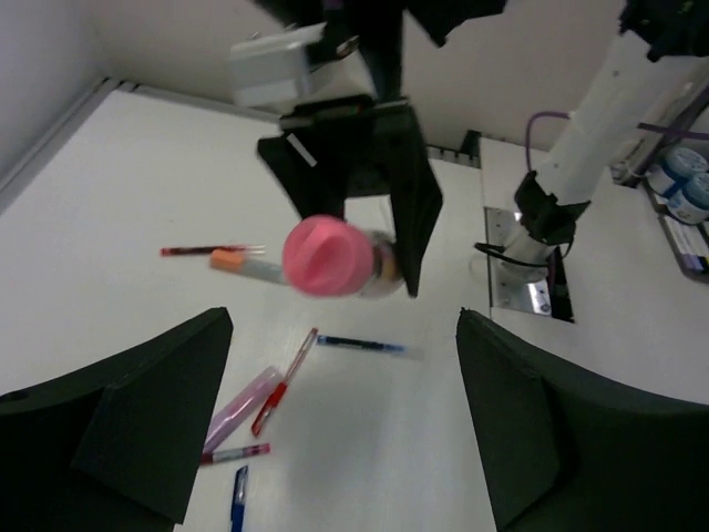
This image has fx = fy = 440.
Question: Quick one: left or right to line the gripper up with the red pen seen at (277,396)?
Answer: left

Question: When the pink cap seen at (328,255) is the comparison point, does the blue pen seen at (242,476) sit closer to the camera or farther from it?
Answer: farther

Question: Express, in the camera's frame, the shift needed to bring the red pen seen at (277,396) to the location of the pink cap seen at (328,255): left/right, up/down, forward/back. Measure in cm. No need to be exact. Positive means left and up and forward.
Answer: -8, 16, -28

